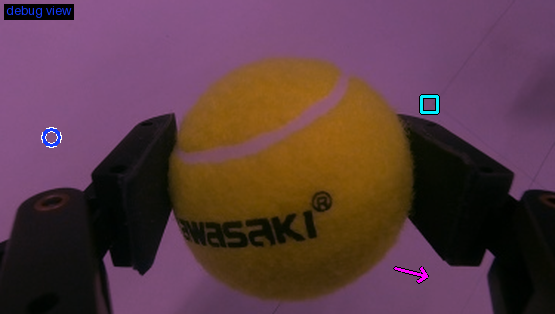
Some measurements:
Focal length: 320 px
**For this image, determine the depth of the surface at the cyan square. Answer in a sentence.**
The surface at the cyan square is at a depth of 26.3 cm.

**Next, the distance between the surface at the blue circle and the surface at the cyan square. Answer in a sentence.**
Taking depth into account, the surface at the blue circle and the surface at the cyan square are 27.9 cm apart.

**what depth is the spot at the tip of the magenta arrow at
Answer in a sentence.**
The z-distance from the camera to the spot at the tip of the magenta arrow is 21.3 cm.

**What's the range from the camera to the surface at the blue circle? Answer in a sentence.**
The surface at the blue circle is at a depth of 20.4 cm.

